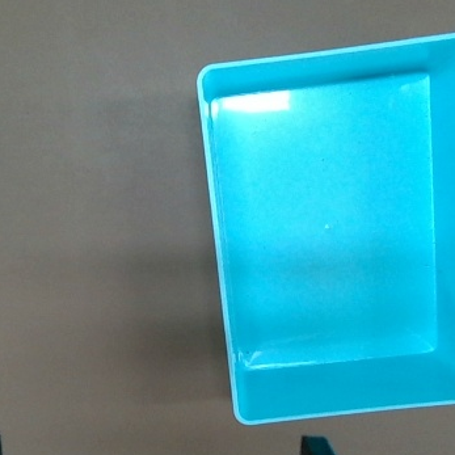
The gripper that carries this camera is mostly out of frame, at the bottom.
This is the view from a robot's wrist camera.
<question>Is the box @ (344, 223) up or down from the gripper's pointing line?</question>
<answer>up</answer>
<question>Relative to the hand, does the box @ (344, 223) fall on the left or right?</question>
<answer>right</answer>
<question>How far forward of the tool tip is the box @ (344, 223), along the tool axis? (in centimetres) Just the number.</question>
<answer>37.2</answer>
